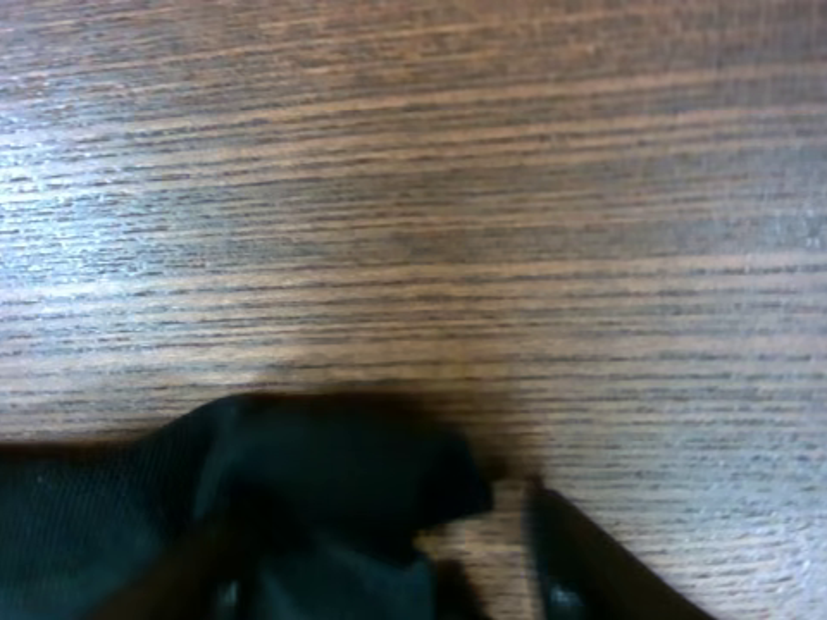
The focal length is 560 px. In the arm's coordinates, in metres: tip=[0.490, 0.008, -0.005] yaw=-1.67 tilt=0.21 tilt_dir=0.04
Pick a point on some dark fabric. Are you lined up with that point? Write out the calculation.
Dark fabric: pixel (9, 534)
Spot straight below the gripper: (403, 513)
Offset right in the image: about -0.072 m
Offset up in the image: about -0.009 m
Image right, in the arm's axes = (cos(yaw), sin(yaw)) = (cos(-1.67), sin(-1.67)) = (-0.099, -0.995)
Image up, in the arm's axes = (-sin(yaw), cos(yaw)) = (0.995, -0.099)
Move = offset right * image right + offset up * image up = -0.072 * (-0.099, -0.995) + (-0.009) * (0.995, -0.099) = (-0.002, 0.073) m
New position = tip + move = (0.490, 0.008) + (-0.002, 0.073) = (0.488, 0.081) m
Length of the move = sqrt((-0.002)^2 + 0.073^2) = 0.073 m
Lined up (within 0.02 m)? 0.073 >= 0.02, so no
